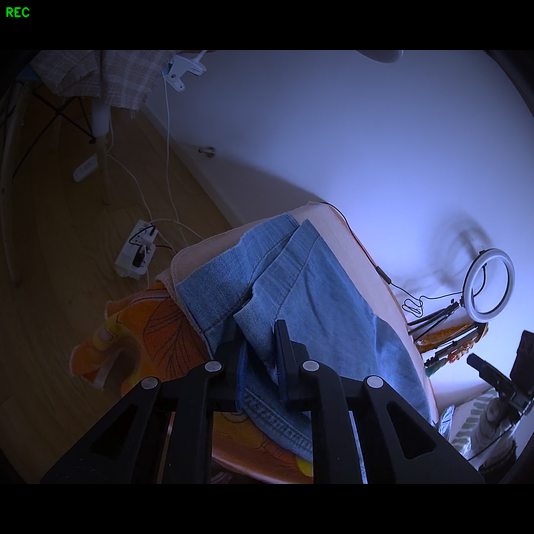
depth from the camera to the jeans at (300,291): 7.2 in
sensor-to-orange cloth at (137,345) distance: 3.6 in
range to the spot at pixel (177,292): 4.3 in
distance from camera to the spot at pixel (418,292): 23.1 in
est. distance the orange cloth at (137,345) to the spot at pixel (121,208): 21.9 in
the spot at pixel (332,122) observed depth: 20.3 in
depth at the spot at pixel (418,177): 18.3 in
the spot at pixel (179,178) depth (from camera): 28.1 in
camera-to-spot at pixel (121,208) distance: 18.7 in
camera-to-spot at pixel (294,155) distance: 24.0 in
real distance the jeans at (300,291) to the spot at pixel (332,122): 23.9 in
